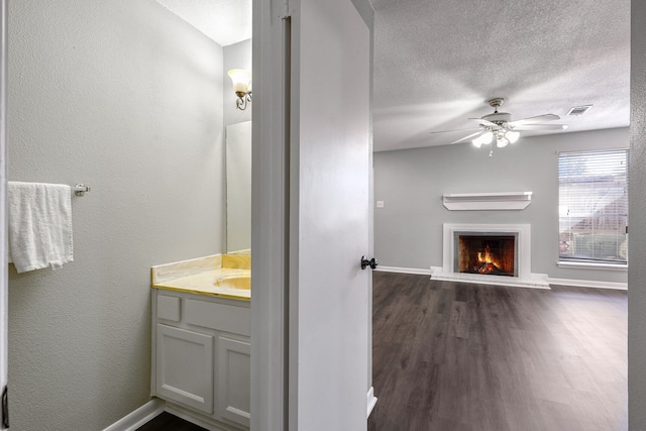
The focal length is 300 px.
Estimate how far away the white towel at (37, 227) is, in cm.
127.5
